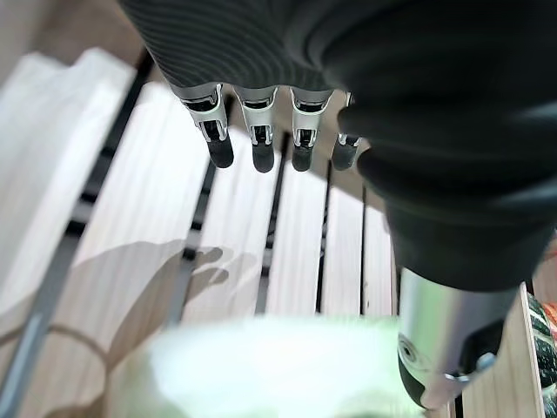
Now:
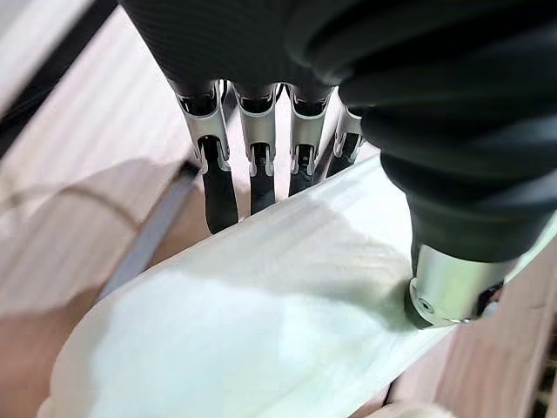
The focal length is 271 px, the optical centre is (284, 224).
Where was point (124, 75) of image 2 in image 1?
[122, 224]
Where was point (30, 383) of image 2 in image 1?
out of view
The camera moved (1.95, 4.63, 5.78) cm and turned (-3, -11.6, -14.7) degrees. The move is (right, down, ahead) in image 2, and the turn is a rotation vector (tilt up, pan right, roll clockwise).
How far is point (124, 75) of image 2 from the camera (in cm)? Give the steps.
Match in image 1: (122, 224)
Lens distortion: small
Corrected for the turn = (122, 224) rotated by (3, 11.6, 14.7) degrees = (195, 180)
Shift in y = 180 − 75 = 105 px
Pixels from centre = 180 − 224 = -44 px
Depth = (focal length × move down − pixels from centre × move ahead) / shift = (271 × 4.63 − (-44) × 5.78) / 105 = (1254.73 − (-254.32)) / 105 = 1509.05 / 105 = 14.4 cm
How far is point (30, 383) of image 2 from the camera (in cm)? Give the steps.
Match in image 1: out of view, so can't triangulate
Estimated depth ≈ 11.9 cm
